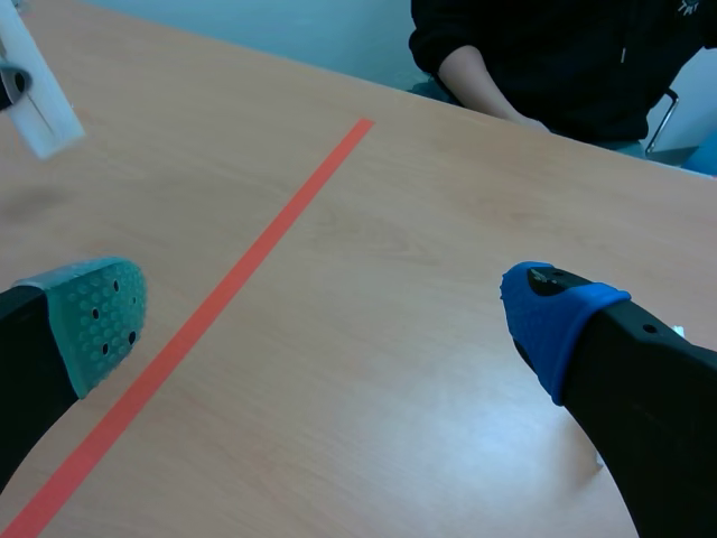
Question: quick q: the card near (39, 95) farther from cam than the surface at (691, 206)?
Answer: no

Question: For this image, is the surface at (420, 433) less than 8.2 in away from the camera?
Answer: no

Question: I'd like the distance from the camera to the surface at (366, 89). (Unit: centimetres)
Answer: 62.8 cm.

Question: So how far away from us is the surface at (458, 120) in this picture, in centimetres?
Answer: Somewhere near 59.1 cm.

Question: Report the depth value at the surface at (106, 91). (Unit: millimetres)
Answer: Looks like 588 mm.

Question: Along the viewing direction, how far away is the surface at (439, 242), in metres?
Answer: About 0.449 m.

